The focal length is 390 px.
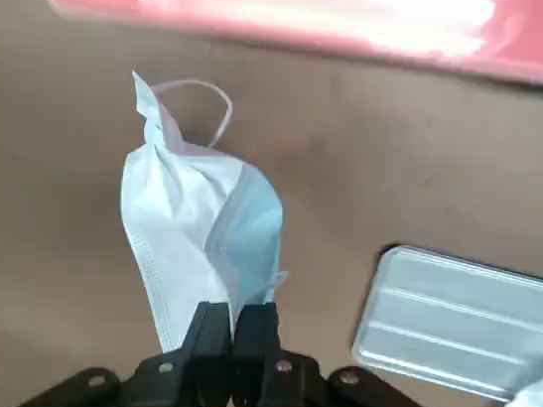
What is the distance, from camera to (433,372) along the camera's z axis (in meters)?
0.40

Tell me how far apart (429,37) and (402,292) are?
22.3 cm

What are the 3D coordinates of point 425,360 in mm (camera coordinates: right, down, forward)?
(156, 160, 392)

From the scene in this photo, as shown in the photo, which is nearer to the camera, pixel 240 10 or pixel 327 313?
pixel 240 10

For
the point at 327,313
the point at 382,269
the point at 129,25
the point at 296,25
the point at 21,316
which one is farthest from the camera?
the point at 21,316

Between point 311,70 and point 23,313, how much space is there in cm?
47.6

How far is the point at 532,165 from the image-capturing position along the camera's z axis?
0.990ft

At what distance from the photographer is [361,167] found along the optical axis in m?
0.33

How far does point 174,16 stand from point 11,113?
0.670 feet

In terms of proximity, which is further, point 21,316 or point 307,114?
point 21,316

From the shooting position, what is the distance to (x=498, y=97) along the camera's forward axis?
0.945ft

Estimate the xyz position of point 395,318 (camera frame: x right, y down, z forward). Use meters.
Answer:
(0.122, 0.113, 0.379)

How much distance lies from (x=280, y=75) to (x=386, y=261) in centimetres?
19.2

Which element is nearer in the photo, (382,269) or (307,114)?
(307,114)

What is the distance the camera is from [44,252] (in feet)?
1.45

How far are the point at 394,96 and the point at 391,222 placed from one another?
0.358 ft

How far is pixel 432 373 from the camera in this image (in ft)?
1.30

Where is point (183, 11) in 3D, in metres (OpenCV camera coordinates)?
(-0.071, -0.155, 0.306)

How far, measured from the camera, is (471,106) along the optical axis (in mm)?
294

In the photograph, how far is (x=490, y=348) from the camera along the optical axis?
37.2 centimetres

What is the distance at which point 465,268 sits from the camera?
1.131ft

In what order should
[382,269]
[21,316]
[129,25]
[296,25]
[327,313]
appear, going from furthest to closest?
[21,316] → [327,313] → [382,269] → [129,25] → [296,25]

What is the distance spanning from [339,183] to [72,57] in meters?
0.26
